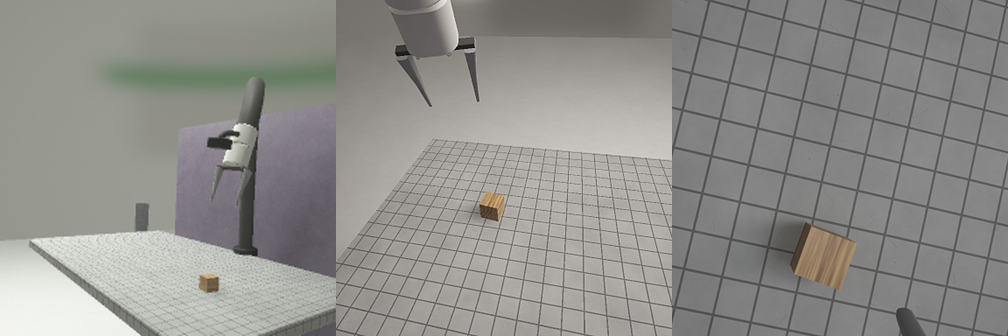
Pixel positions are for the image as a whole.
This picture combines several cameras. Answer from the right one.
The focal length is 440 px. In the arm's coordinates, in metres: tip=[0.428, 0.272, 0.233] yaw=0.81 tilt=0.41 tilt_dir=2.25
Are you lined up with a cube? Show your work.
Cube: at (822, 256)
Where the gripper would land: (763, 229)
Offset right in the picture ≈ 0.040 m
Offset up in the picture ≈ -0.016 m
Picture right, in the arm's axes = (cos(yaw), sin(yaw)) = (cos(0.81), sin(0.81)) = (0.689, 0.724)
Picture up, in the arm's axes = (-sin(yaw), cos(yaw)) = (-0.724, 0.689)
Move = offset right × picture right + offset up × picture up = 0.040 × (0.689, 0.724) + (-0.016) × (-0.724, 0.689) = (0.039, 0.018) m
Target = tip + move = (0.428, 0.272) + (0.039, 0.018) = (0.467, 0.290) m
Length of the move = √(0.039² + 0.018²) = 0.043 m
Lined up (within 0.02 m)? 0.043 ≥ 0.02, so no
